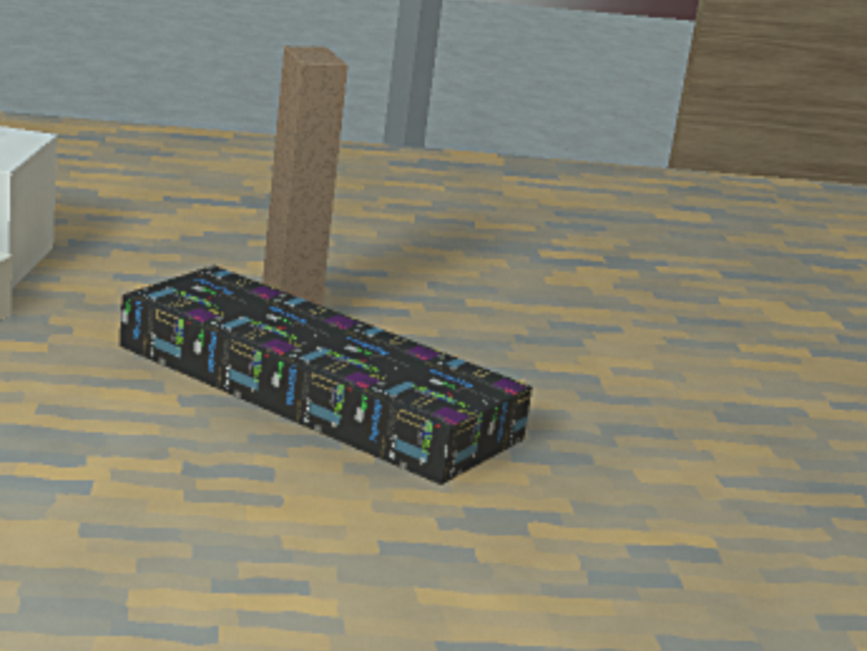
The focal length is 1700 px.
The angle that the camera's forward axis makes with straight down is 69 deg.
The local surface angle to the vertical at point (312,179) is 0 deg.
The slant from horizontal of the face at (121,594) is 0 deg.
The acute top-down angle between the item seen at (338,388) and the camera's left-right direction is 35 deg.
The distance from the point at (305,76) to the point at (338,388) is 0.18m.
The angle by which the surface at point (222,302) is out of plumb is 90 deg.
